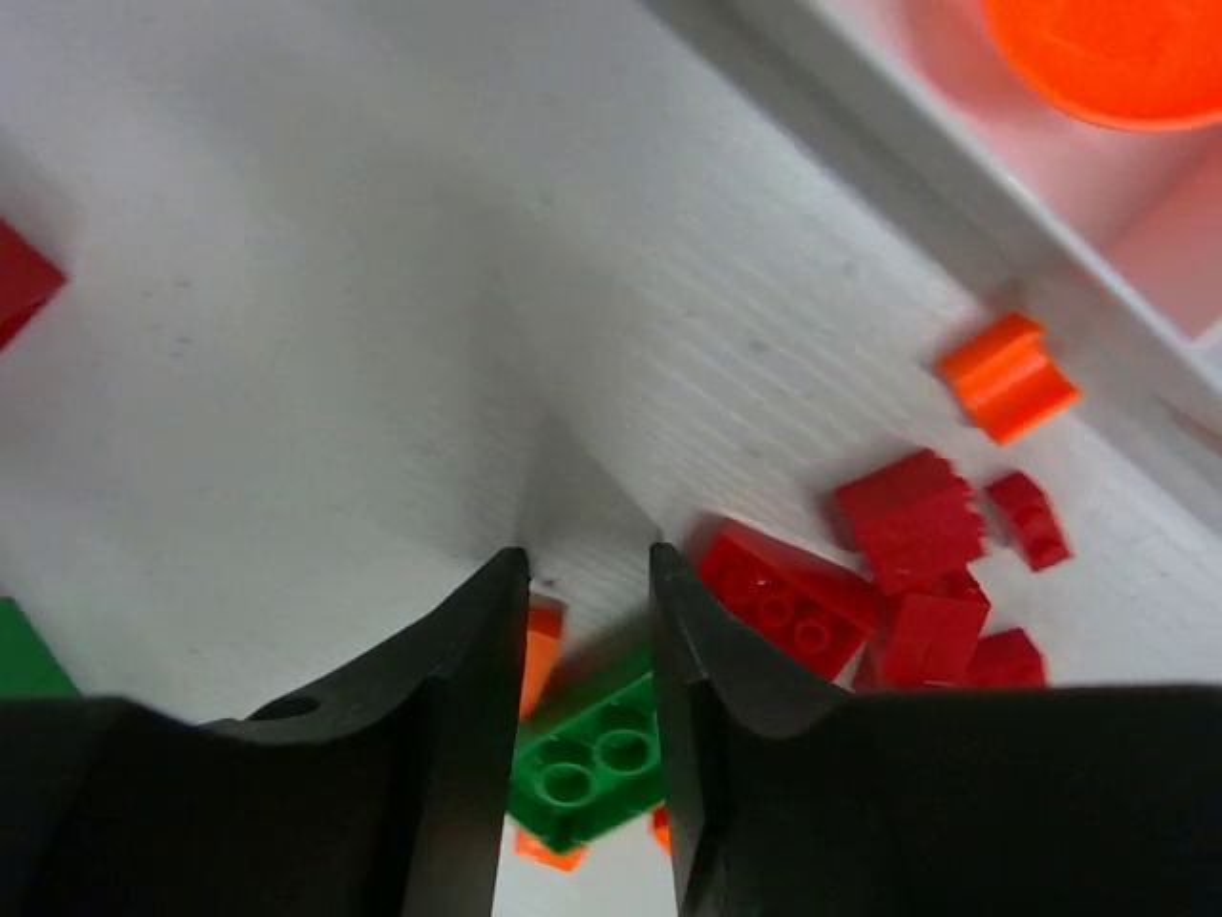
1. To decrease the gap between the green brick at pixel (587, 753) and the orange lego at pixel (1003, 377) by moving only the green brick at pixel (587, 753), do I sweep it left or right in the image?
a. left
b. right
b.
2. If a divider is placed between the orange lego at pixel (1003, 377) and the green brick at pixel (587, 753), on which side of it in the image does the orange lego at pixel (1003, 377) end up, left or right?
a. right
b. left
a.
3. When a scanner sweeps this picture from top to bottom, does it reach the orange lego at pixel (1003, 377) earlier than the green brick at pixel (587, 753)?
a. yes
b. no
a.
